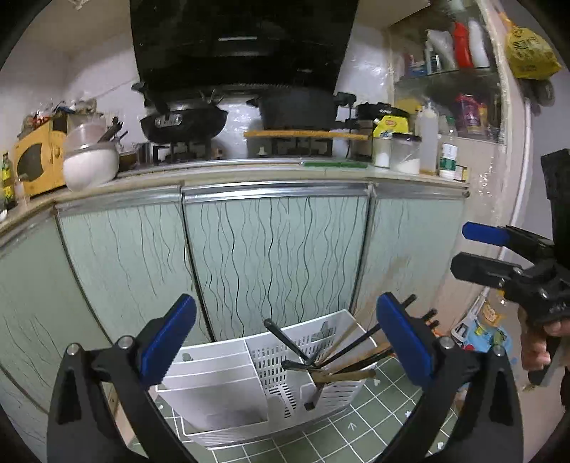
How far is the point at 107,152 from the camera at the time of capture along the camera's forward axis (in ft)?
1.32

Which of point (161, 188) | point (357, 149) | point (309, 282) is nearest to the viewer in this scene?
point (161, 188)

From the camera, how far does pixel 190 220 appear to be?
47.2 cm

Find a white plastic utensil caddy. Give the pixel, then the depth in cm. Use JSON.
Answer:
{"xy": [228, 388], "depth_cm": 16.8}

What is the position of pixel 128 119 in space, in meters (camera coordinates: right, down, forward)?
(-0.785, -0.587, 0.769)

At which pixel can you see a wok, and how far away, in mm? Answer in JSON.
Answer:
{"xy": [184, 123], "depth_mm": 539}

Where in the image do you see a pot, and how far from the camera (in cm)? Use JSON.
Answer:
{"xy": [298, 109], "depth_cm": 61.2}

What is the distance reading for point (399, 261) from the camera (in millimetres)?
606

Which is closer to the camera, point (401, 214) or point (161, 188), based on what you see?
point (161, 188)

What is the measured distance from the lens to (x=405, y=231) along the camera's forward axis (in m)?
0.56

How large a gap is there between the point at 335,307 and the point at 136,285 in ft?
1.98

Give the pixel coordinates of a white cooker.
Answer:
(91, 160)

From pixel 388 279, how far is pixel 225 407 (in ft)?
1.96

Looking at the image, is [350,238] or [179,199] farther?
[350,238]

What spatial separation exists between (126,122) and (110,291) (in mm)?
833

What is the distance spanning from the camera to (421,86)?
69.9cm

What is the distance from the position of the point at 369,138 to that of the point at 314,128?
20.4 centimetres

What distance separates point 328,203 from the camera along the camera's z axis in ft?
1.67

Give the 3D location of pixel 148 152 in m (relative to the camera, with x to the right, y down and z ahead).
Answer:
(-0.587, -0.361, 0.763)

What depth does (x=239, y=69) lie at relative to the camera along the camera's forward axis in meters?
0.72

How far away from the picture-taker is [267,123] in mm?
688
